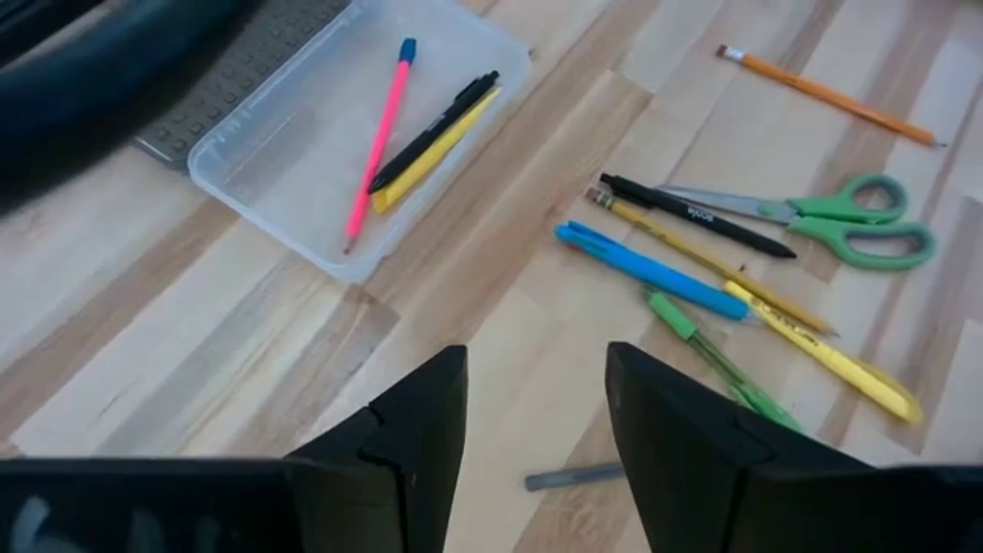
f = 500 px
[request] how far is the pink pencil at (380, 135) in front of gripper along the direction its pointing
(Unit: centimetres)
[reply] 26.5 centimetres or so.
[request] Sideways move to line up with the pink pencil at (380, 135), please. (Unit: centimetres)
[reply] Should be 9.2 centimetres to the left.
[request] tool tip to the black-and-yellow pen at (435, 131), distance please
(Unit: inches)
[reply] It measures 10.9 inches.
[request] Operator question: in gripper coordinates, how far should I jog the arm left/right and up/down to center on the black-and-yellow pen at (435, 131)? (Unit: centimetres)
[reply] Go 5.3 centimetres to the left and 3.5 centimetres up.
